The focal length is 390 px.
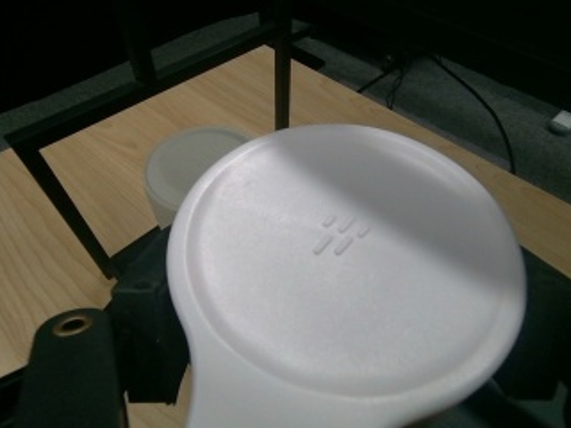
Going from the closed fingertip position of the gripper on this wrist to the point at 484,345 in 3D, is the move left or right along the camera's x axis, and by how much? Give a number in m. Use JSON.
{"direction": "right", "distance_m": 0.016}

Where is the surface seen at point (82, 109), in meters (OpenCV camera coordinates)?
(-0.115, -0.059, 0.219)

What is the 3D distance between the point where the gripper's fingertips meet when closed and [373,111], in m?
0.378

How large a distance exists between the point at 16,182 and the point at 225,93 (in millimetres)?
239

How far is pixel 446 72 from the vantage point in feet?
5.454

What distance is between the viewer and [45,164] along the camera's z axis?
21.6cm

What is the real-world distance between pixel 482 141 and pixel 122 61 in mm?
1301

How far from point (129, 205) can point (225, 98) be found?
182 millimetres

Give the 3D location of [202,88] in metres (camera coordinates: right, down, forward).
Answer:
(-0.101, -0.153, 0.472)

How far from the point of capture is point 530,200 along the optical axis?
1.221 feet

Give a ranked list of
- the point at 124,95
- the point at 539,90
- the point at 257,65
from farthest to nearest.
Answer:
1. the point at 257,65
2. the point at 124,95
3. the point at 539,90

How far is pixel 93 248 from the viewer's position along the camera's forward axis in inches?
10.85

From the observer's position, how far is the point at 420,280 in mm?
56

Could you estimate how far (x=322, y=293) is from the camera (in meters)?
0.055

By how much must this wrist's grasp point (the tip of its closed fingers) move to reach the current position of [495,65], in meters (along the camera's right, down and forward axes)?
(0.097, -0.084, 0.082)

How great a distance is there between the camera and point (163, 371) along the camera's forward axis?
7.4 cm

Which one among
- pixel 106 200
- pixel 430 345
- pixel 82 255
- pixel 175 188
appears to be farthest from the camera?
pixel 106 200

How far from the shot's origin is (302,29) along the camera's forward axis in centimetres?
176.5

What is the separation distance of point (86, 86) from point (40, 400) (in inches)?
57.25

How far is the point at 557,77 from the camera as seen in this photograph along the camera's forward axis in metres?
0.178

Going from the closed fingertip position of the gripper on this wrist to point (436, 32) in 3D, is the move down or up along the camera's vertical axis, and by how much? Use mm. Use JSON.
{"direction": "up", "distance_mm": 106}

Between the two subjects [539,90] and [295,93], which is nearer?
[539,90]

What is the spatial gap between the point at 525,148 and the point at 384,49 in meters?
0.718

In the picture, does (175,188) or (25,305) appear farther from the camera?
(25,305)

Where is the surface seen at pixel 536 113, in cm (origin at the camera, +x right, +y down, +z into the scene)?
(98.0, -39.4, 149.8)

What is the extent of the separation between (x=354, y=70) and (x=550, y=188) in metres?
0.882

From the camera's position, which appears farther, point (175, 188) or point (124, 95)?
point (124, 95)
